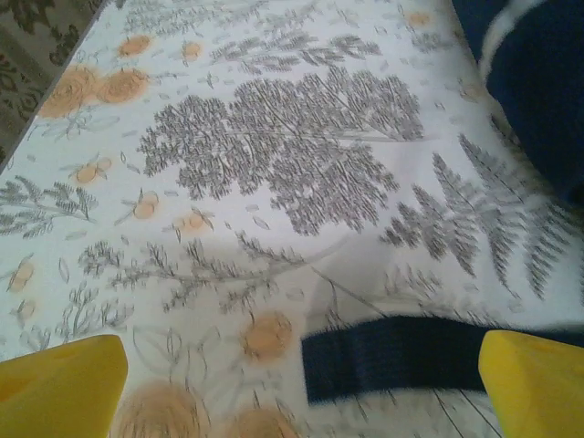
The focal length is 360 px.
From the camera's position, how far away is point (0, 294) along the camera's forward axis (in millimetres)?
174

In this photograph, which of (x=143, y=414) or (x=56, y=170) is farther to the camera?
(x=56, y=170)

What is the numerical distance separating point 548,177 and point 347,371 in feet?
0.364

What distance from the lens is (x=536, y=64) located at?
140 mm

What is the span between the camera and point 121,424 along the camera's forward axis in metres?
0.139

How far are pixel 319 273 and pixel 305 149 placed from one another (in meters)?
0.068

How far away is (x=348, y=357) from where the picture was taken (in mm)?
136

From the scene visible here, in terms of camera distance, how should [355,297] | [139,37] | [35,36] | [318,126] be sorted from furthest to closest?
[35,36] → [139,37] → [318,126] → [355,297]

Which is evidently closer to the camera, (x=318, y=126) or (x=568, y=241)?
(x=568, y=241)

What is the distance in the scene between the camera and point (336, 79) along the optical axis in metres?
0.206

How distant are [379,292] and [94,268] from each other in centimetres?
13.5

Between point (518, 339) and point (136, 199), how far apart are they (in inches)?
6.95

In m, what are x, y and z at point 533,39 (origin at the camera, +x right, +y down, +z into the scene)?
(0.094, -0.071, 0.139)

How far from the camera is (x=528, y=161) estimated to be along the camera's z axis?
16.4 cm

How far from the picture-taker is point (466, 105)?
0.184 meters

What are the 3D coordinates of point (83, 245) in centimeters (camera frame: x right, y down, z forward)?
(-10.8, 1.3, 17.9)

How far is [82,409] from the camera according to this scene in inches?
3.05

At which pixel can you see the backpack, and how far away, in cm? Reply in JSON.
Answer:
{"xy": [538, 82], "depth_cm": 14.0}

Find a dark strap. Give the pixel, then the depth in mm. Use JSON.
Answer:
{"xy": [392, 360], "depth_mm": 130}
